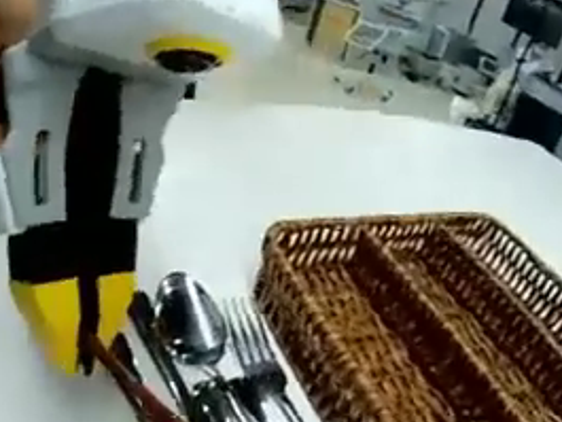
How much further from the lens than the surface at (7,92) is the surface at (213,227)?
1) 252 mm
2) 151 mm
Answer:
1) 252 mm
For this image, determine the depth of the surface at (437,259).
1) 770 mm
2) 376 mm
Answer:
2) 376 mm
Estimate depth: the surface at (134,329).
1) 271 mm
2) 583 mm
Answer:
1) 271 mm
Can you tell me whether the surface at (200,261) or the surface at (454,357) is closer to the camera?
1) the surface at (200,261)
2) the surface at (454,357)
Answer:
2) the surface at (454,357)
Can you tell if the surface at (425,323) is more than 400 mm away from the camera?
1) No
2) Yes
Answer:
1) No
